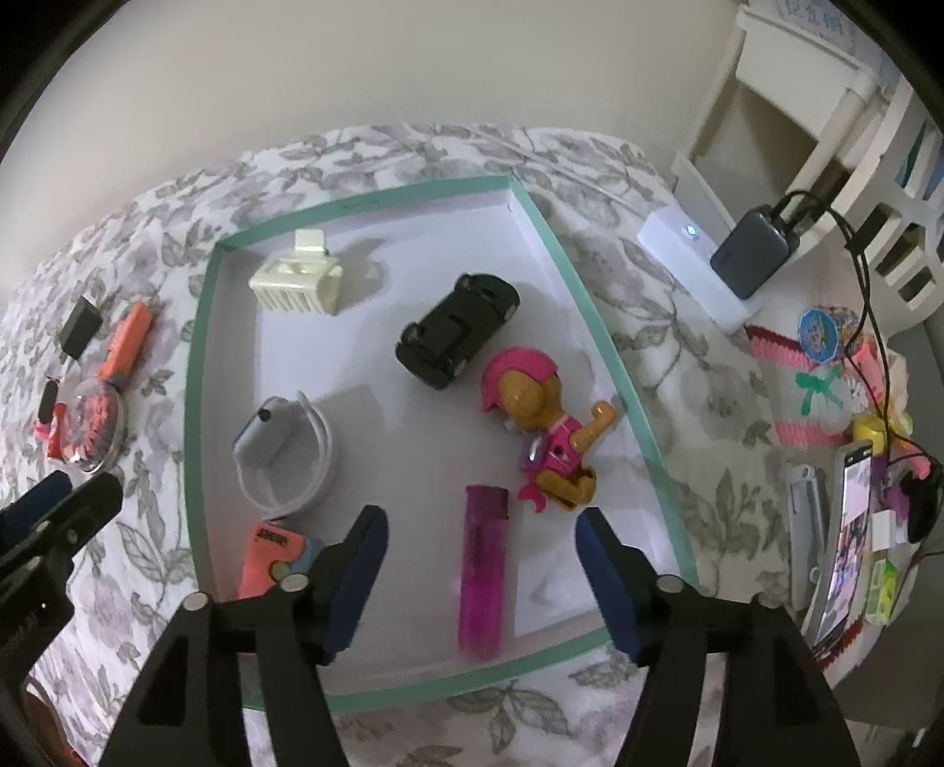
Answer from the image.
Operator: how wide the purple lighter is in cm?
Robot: 2.1 cm.
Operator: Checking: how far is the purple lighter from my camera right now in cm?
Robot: 16.0 cm.
